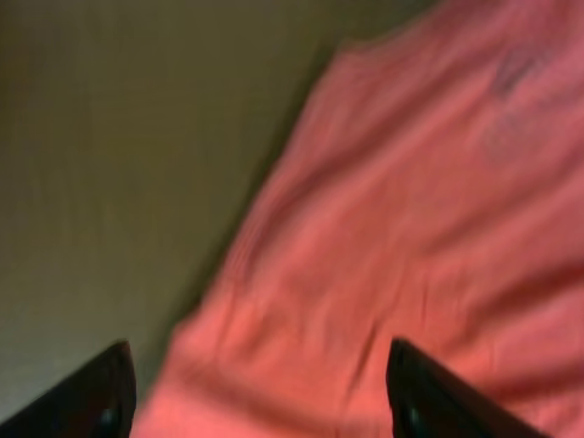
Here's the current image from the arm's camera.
What depth does the camera see the spot at pixel (256, 112) at (cm)? Digits only.
26.9
Roughly how far is the spot at pixel (470, 138) from the spot at pixel (344, 113) in the actual scene (cm)? Digits only.
9.5
Is the spot at pixel (124, 192) out past 40 centimeters from the camera?
No
what's the real distance the spot at pixel (256, 112) to the spot at pixel (124, 192)
Measure in cm. Digits only.
10.3
What's the distance between the spot at pixel (136, 304) and the spot at pixel (313, 260) (cm)? Digits only.
12.2
Checking: how far is the spot at pixel (470, 138) from my camera right now (cm)? Digits only.
29.6
what is distance of the spot at pixel (369, 262) to the camera
Measure in cm. Digits only.
28.3
What distance is the spot at pixel (136, 304) from the camera at (cm)? Digits only.
25.5
